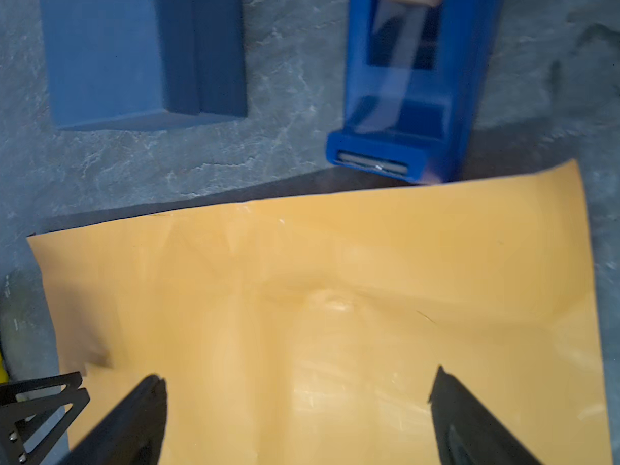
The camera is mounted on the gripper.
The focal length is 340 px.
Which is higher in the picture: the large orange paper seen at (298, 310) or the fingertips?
The large orange paper seen at (298, 310)
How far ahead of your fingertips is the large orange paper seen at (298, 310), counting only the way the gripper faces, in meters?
Approx. 0.128 m
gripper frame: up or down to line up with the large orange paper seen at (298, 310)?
Down
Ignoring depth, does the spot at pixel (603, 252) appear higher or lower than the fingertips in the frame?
Higher
